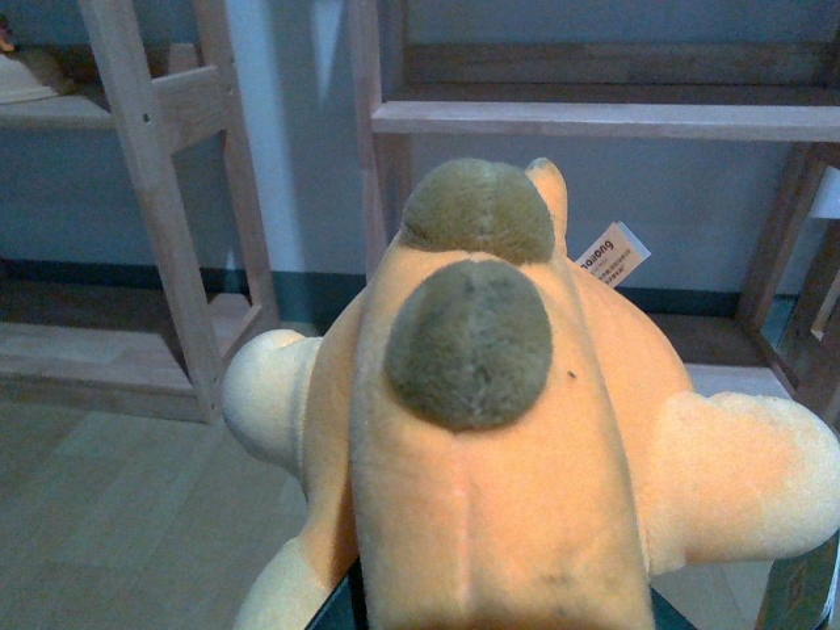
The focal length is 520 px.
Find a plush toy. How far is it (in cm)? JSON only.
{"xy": [494, 432], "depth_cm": 6.7}
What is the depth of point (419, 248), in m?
0.088
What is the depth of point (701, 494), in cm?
11.7
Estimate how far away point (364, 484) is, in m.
0.074
